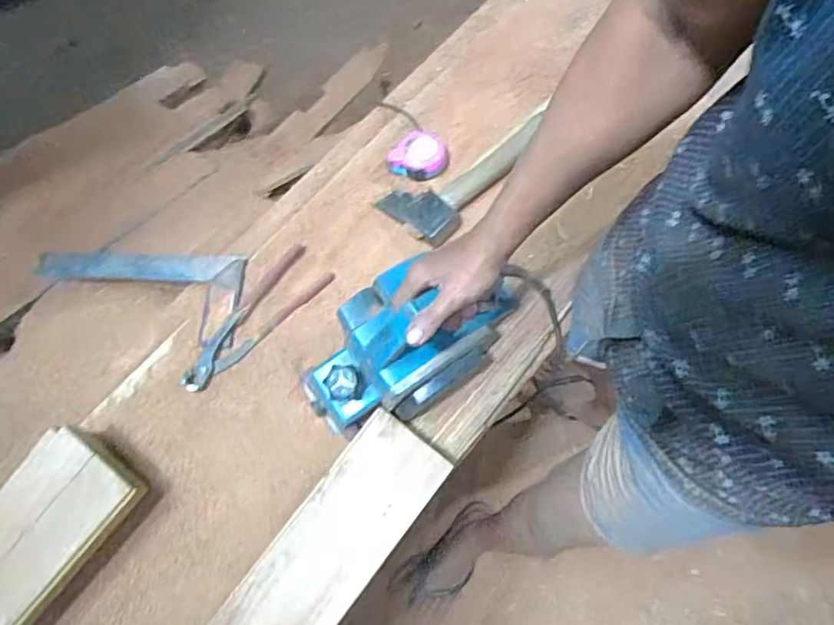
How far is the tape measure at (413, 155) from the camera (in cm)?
76.4
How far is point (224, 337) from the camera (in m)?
0.706
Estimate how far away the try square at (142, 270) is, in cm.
74.3
